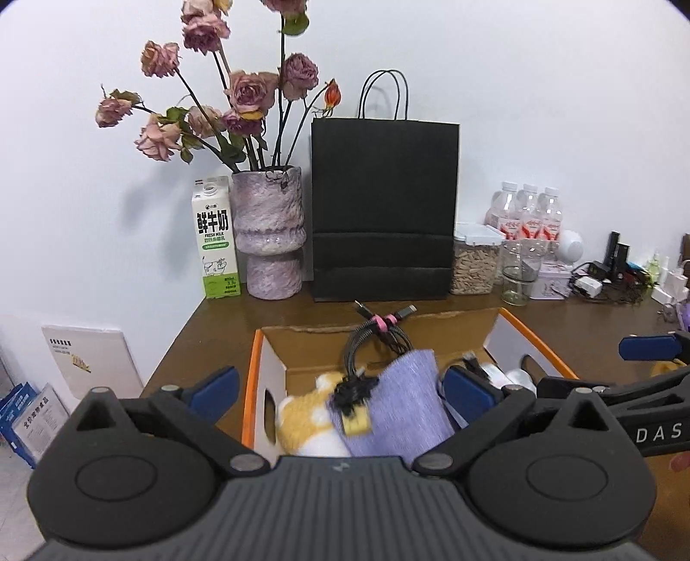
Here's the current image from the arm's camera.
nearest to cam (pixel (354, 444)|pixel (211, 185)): pixel (354, 444)
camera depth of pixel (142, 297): 71.9 centimeters
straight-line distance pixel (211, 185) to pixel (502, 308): 53.1 centimeters
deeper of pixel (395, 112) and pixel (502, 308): pixel (395, 112)
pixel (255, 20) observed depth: 46.6 centimeters
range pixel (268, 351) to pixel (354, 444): 16.9 centimeters
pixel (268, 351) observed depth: 36.8 centimeters
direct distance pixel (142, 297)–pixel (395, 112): 73.7 centimeters
